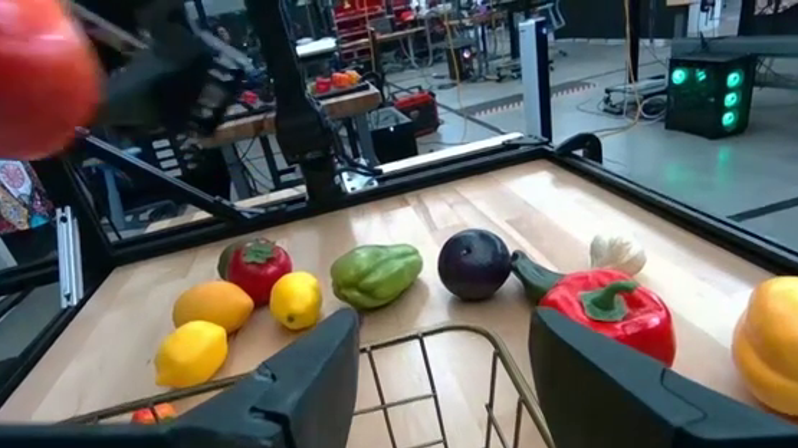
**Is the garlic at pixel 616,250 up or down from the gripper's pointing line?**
In the gripper's own frame, the vertical direction toward the garlic at pixel 616,250 is down.

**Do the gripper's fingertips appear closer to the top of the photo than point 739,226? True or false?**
False.

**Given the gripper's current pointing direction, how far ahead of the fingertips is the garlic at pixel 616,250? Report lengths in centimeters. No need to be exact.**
29 cm more.

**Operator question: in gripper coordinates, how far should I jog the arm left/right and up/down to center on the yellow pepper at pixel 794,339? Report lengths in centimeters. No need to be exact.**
Move the gripper 20 cm to the right and 7 cm down.

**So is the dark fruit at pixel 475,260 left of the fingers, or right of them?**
Right.

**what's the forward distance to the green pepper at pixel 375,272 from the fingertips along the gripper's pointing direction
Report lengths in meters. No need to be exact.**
Roughly 0.31 m.

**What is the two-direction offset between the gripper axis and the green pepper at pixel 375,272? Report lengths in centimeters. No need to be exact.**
The in-plane displacement from the gripper axis to the green pepper at pixel 375,272 amounts to 3 cm to the left and 11 cm down.

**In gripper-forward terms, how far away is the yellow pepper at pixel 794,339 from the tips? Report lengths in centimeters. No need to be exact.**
Still 12 cm.

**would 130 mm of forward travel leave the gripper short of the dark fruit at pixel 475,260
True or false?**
true

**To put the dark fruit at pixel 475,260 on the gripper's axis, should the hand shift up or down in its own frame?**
In the end effector's frame, the vertical direction toward the dark fruit at pixel 475,260 is down.

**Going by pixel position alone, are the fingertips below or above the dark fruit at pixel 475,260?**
In the camera image, the fingertips are below the dark fruit at pixel 475,260.

